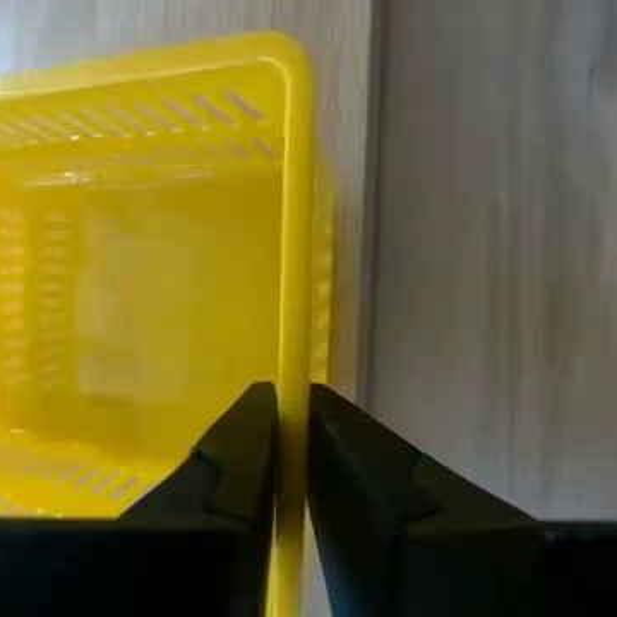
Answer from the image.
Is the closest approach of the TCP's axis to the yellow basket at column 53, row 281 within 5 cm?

nope

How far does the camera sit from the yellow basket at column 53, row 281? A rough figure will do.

about 20 cm

